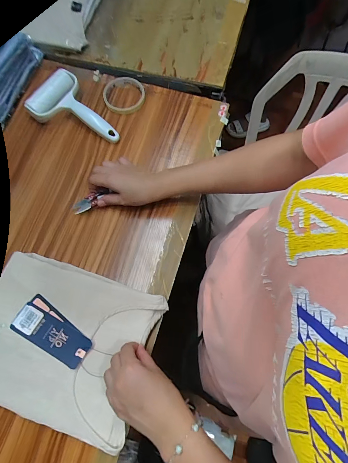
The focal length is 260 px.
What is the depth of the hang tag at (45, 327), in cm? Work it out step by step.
Endpoints: (21, 308), (86, 355)
Physical size ≈ 11.8 cm
Size in pixels = √((86 - 21)² + (355 - 308)²) = 80 px
Depth = focal length · physical size / size in pixels = 260 · 11.8 / 80 = 38.4 cm
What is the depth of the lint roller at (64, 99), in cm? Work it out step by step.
Endpoints: (58, 69), (115, 143)
Physical size ≈ 18.4 cm
Size in pixels = √((115 - 58)² + (143 - 69)²) = 93 px
Depth = focal length · physical size / size in pixels = 260 · 18.4 / 93 = 51.4 cm
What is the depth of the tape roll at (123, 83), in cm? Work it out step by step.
Endpoints: (102, 95), (145, 95)
Physical size ≈ 8.8 cm
Size in pixels = 145 - 102 = 43 px
Depth = focal length · physical size / size in pixels = 260 · 8.8 / 43 = 53.2 cm
